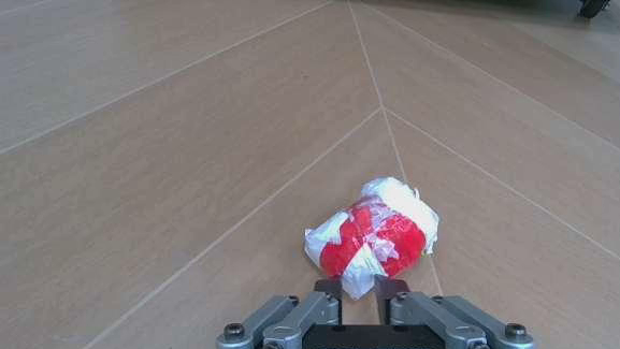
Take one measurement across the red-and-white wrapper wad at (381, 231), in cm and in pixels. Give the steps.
Actual size ~ 7.0 cm
Opposite edges: (325, 274), (421, 201)
Size in pixels = sqrt((421 - 325)**2 + (274 - 201)**2) = 121 px
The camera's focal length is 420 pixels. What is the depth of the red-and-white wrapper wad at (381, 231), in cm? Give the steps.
Distance from the camera = focal length * actual size / size in pixels = 420 * 7.0 / 121 = 24.3 cm
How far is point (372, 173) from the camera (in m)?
0.315
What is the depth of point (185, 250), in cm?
24.7
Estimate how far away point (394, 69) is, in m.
0.409
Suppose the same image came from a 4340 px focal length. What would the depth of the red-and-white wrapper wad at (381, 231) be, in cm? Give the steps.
Distance from the camera = focal length * actual size / size in pixels = 4340 * 7.0 / 121 = 251.1 cm
